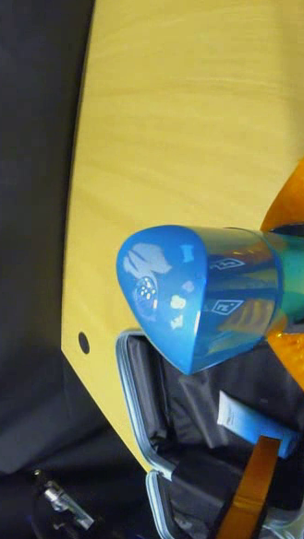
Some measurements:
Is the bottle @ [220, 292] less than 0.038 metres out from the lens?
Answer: No.
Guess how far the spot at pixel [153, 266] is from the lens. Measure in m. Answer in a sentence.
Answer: The spot at pixel [153, 266] lies at roughly 0.080 metres from the camera.
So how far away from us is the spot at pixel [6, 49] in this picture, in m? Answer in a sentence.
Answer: From the lens, the spot at pixel [6, 49] is about 0.381 metres away.
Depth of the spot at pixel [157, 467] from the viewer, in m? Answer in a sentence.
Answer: In camera coordinates, the spot at pixel [157, 467] has a depth of 0.383 metres.
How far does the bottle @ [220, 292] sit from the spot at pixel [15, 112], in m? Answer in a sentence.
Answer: The actual distance between the spot at pixel [15, 112] and the bottle @ [220, 292] is close to 0.592 metres.
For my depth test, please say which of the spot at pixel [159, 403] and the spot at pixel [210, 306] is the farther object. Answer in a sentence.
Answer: Seen from the camera, of the spot at pixel [159, 403] and the spot at pixel [210, 306] the further one is the spot at pixel [159, 403].
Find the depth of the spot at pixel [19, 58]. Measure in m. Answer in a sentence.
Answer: Measured from the camera, the spot at pixel [19, 58] is 0.411 metres away.
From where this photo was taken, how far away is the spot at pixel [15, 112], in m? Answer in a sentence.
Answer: The z-distance from the camera to the spot at pixel [15, 112] is 0.462 metres.
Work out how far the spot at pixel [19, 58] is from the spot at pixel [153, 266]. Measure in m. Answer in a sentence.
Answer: In the real scene, the spot at pixel [19, 58] and the spot at pixel [153, 266] are separated by 0.598 metres, point to point.
